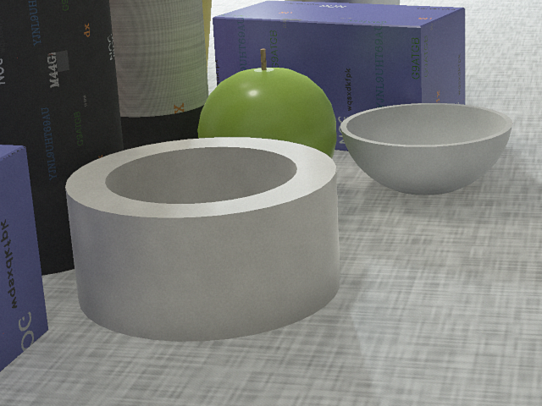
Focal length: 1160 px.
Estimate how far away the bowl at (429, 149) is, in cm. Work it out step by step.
True size ≈ 7.5 cm
Opposite edges: (347, 149), (504, 149)
Size in the image = 504 - 347 = 157 px
Depth = focal length × true size / size in the image = 1160 × 7.5 / 157 = 55.4 cm
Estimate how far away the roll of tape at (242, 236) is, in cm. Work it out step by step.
True size ≈ 10.3 cm
Opposite edges: (72, 249), (337, 229)
Size in the image = √((337 - 72)² + (249 - 229)²) = 266 px
Depth = focal length × true size / size in the image = 1160 × 10.3 / 266 = 44.9 cm
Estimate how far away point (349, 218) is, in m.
0.544
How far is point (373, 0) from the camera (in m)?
0.745
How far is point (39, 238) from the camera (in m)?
0.488
